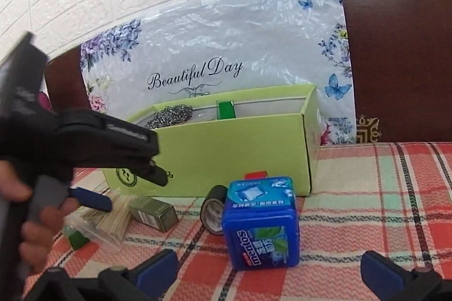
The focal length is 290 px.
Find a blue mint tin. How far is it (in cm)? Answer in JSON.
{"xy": [261, 225], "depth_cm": 19.6}
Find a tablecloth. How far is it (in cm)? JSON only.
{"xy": [402, 209], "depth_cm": 25.5}
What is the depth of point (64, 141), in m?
0.157
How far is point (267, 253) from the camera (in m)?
0.208
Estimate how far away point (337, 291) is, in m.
0.189
